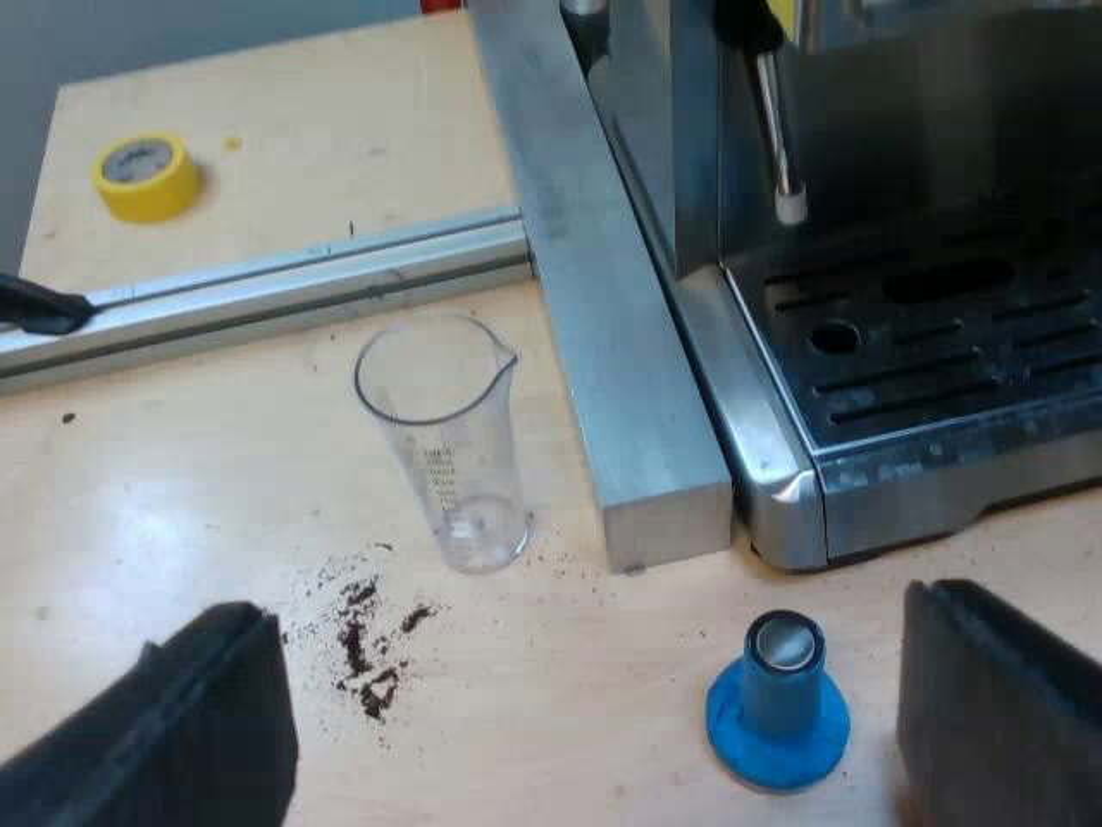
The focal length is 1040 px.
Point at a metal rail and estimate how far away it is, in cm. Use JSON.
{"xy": [603, 347], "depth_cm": 43.8}
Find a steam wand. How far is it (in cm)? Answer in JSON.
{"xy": [777, 140], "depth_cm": 40.7}
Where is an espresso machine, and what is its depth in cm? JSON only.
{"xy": [691, 140], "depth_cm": 40.9}
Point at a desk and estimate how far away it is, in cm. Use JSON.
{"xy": [209, 498], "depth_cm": 47.2}
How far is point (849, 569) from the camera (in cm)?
42.0
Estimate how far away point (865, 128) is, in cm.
41.9
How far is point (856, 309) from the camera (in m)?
0.431
